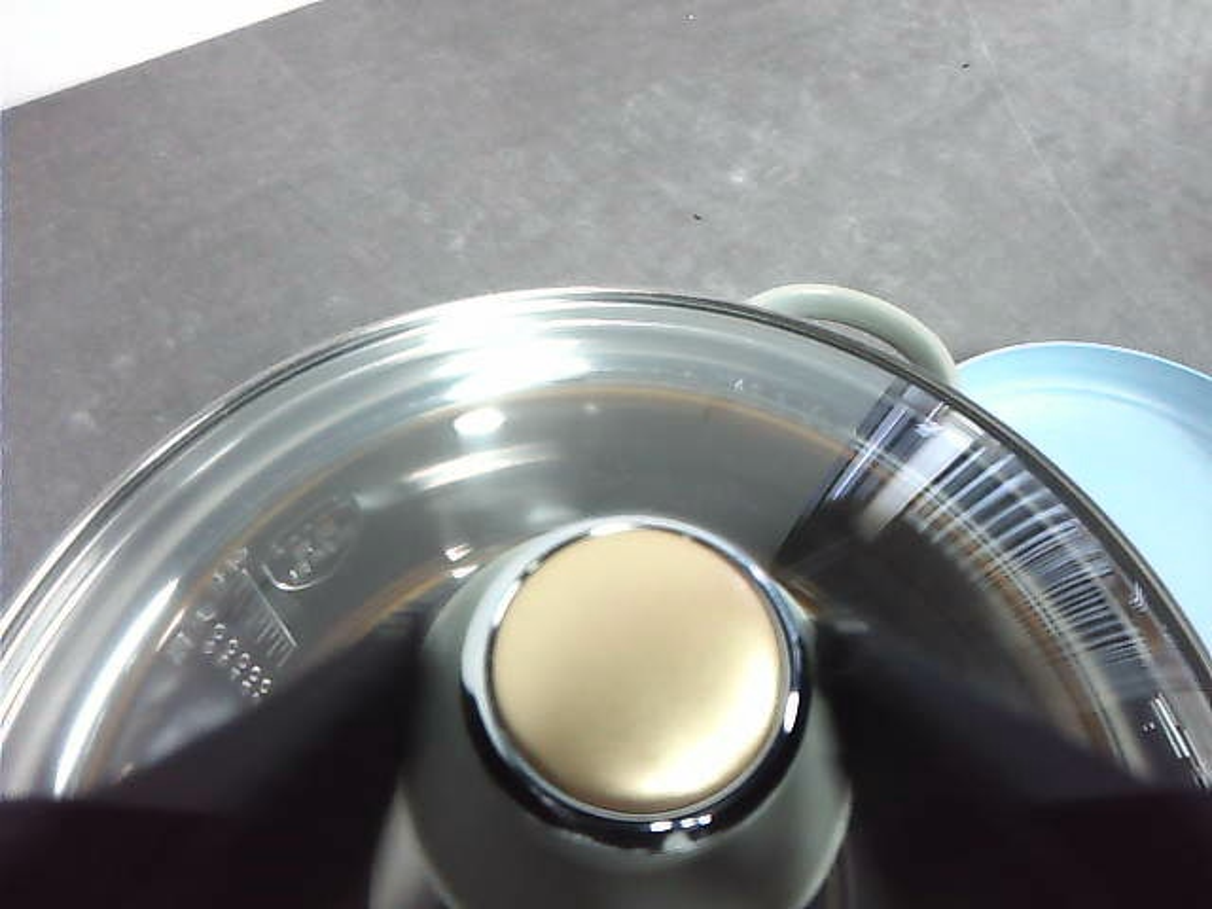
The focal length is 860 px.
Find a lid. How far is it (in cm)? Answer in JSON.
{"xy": [338, 497], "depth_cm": 20.6}
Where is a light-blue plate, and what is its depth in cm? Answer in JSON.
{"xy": [1122, 417], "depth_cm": 37.5}
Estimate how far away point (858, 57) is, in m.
0.53
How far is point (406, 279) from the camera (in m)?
0.41
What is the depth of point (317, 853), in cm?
9.4
